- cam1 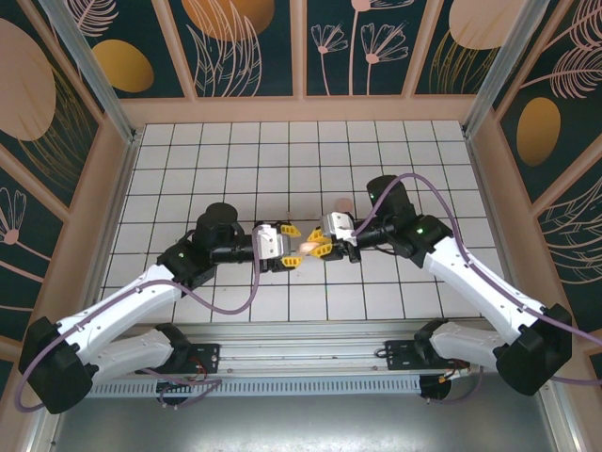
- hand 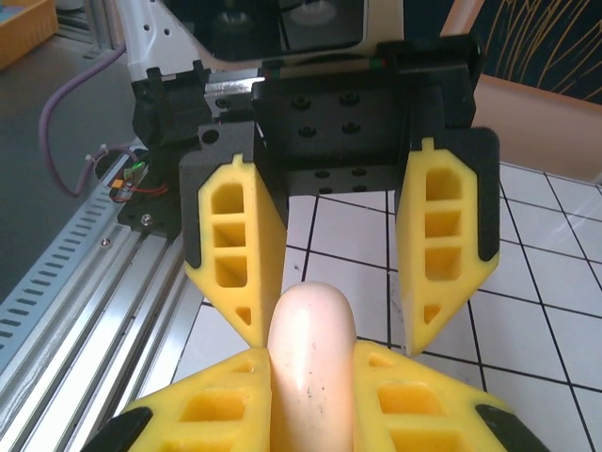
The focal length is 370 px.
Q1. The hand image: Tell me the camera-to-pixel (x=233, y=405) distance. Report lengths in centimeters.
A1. 6 cm

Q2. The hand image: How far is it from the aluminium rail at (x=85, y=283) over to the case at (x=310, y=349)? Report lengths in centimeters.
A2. 36 cm

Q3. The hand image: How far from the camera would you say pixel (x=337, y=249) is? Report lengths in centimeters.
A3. 46 cm

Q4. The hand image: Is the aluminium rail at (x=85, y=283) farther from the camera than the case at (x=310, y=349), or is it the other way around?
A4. the aluminium rail

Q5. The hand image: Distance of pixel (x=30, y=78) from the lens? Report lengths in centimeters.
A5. 58 cm

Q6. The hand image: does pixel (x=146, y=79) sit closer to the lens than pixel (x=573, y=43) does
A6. yes

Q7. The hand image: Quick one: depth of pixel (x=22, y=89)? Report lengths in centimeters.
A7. 56 cm

